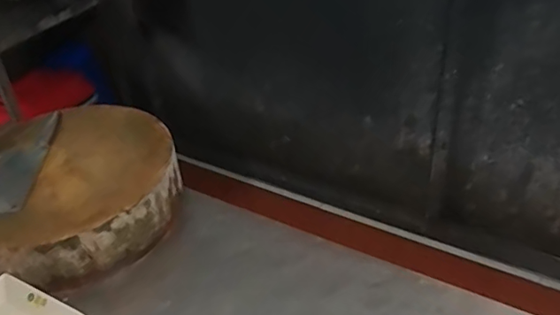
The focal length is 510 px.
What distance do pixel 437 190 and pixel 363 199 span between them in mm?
339

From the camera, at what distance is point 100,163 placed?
94.1 centimetres

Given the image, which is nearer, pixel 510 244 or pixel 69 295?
pixel 69 295

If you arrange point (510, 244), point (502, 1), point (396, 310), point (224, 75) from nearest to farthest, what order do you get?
point (396, 310), point (502, 1), point (510, 244), point (224, 75)

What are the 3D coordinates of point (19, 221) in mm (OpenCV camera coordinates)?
(-420, 103, 806)

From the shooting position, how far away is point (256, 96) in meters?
2.096

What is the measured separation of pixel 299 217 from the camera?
2274 millimetres

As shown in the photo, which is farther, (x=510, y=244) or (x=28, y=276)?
(x=510, y=244)

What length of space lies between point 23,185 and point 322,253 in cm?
53.8

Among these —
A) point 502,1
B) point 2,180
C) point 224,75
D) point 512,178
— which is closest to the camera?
point 2,180

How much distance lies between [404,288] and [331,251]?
0.131m

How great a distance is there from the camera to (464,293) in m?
0.785

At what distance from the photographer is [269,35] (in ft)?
6.628

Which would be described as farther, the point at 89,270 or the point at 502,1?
the point at 502,1

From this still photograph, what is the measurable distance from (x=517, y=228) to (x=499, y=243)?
10.9 cm

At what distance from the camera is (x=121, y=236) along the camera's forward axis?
82.5 cm

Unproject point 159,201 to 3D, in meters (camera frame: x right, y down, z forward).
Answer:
(-0.206, 0.075, 0.870)

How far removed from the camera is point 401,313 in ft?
2.454

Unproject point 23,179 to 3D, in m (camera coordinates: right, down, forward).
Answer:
(-0.465, 0.039, 0.906)

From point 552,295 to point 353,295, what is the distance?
1.362 meters

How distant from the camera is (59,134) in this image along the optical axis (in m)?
1.041

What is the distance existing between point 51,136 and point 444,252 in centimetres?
162.4

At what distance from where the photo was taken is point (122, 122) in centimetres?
103.3
